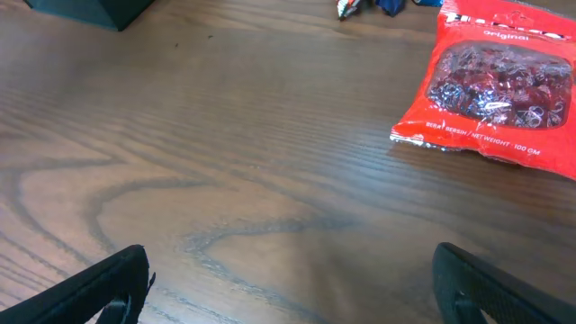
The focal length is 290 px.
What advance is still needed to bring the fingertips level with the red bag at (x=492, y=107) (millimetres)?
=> 107 millimeters
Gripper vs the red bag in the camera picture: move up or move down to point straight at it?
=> up
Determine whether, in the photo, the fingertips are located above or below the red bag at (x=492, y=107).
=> below
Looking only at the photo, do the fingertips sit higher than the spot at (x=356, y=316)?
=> yes
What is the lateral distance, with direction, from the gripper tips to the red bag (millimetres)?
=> 129 millimeters to the right
